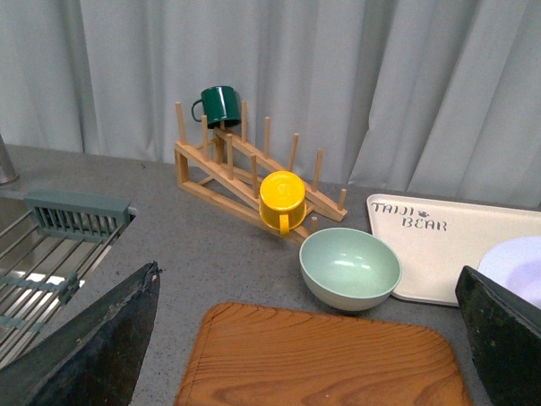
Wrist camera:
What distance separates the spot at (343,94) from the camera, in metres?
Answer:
0.666 m
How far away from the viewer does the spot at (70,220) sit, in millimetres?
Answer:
685 mm
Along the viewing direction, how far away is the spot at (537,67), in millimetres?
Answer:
611 mm
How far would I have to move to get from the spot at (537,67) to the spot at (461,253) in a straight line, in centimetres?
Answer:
34.4 cm
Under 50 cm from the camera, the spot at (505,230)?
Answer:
No
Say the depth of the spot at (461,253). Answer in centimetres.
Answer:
59.5 cm
